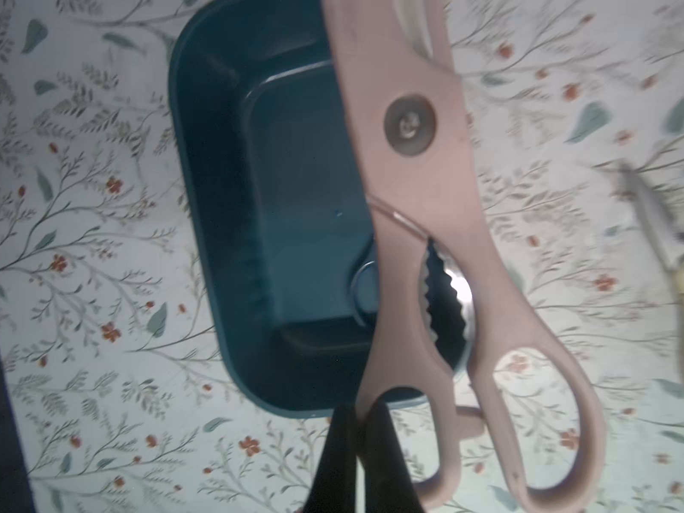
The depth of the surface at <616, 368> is 216 millimetres.
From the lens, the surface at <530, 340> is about 77 millimetres away.
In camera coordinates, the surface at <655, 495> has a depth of 220 millimetres.
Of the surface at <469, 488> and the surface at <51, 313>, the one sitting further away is the surface at <51, 313>.
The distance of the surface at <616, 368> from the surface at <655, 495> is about 107 millimetres.
